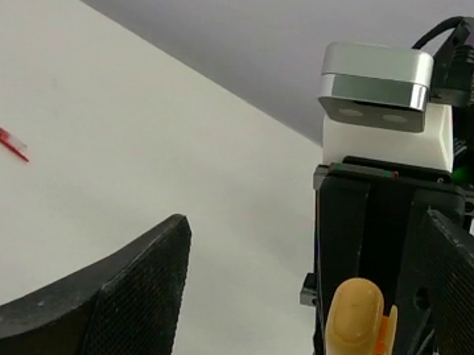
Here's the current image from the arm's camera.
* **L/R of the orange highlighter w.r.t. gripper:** right
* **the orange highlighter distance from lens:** 13.8 centimetres
